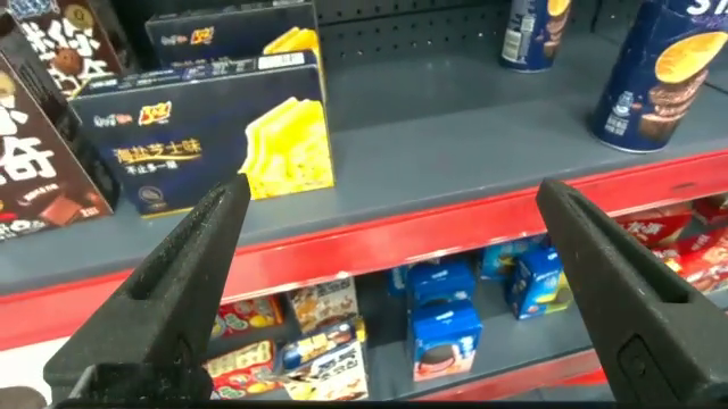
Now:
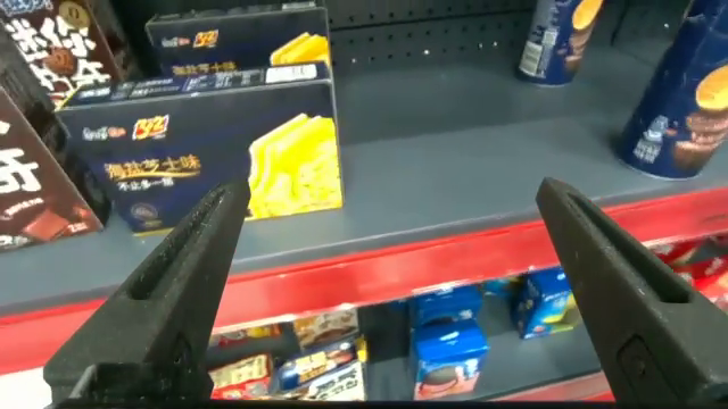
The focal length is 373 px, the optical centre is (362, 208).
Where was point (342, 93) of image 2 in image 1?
[333, 83]
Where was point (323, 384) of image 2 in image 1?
[325, 363]
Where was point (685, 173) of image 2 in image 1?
[652, 144]
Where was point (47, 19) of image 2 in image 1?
[54, 22]
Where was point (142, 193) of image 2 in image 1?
[149, 176]
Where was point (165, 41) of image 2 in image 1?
[164, 39]
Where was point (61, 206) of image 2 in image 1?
[75, 191]
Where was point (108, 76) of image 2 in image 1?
[112, 73]
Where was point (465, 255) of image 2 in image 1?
[449, 225]
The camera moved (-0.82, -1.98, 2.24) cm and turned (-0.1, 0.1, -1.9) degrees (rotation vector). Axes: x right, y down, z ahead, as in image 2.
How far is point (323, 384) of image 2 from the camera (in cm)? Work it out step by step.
In image 1: (325, 363)
Lens distortion: small
With the camera's turn undone = (325, 363) rotated by (0.1, -0.1, 1.9) degrees = (319, 361)
Shift in y = 361 - 384 = -23 px
Pixels from centre = 361 - 208 = 153 px
Depth = (focal length · move down - pixels from centre · move ahead) / shift = (373 · (-1.98) - 153 · 2.24) / (-23) = (-738.54 - 342.72) / (-23) = -1081.26 / (-23) = 47.0 cm
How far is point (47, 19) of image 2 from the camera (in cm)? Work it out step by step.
In image 1: (54, 22)
Lens distortion: small
With the camera's turn undone = (54, 22) rotated by (0.1, -0.1, 1.9) degrees = (59, 11)
Shift in x = 59 - 47 = 12 px
Pixels from centre = 59 - 362 = -303 px
Depth = (focal length · move right - pixels from centre · move ahead) / shift = (373 · (-0.82) - (-303) · 2.24) / 12 = (-305.86 - (-678.72)) / 12 = 372.86 / 12 = 31.1 cm
